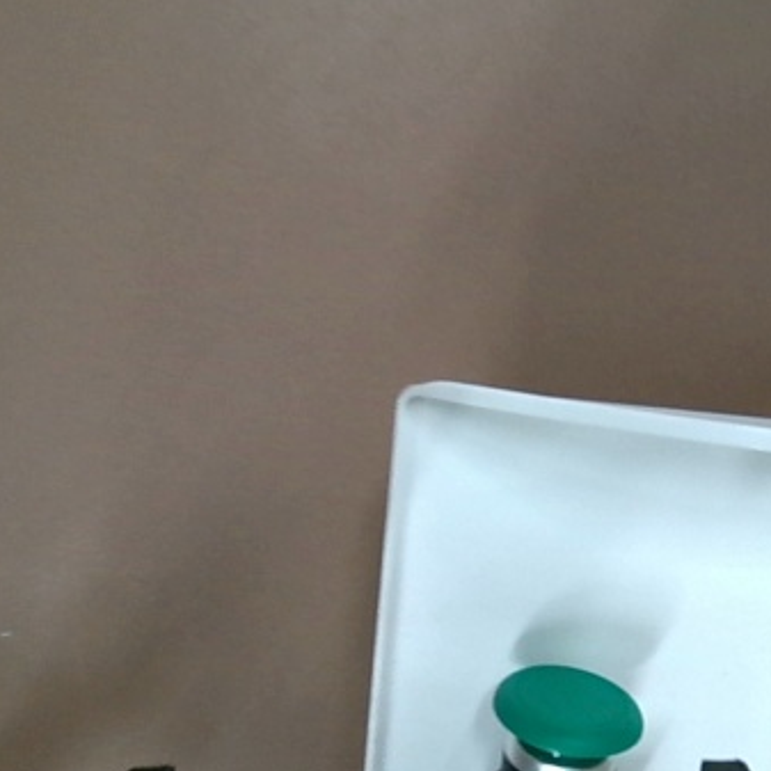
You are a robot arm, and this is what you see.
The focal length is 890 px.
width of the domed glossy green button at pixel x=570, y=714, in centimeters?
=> 3.7
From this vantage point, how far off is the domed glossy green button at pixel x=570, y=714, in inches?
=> 8.8
